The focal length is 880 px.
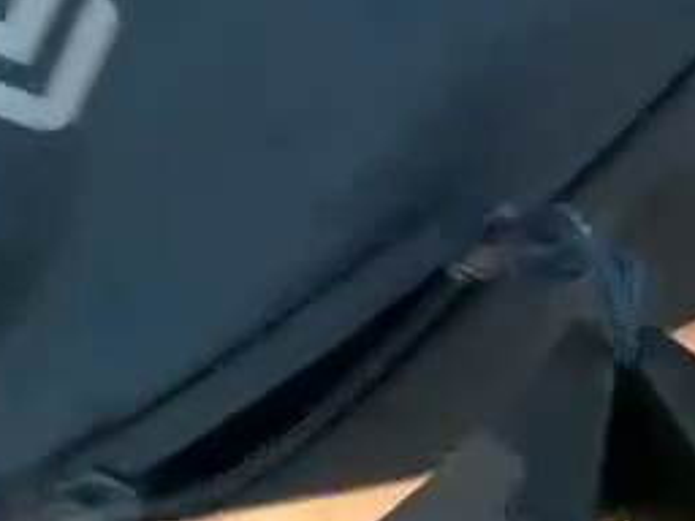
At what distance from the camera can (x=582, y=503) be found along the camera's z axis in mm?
62

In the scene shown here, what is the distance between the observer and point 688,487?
7.1cm

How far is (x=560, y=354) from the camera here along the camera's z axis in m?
0.090

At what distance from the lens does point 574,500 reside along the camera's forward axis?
6.2 centimetres

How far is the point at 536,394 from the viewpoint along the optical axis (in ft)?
0.265

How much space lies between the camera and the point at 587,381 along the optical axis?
0.083m

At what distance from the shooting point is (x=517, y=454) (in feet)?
0.228
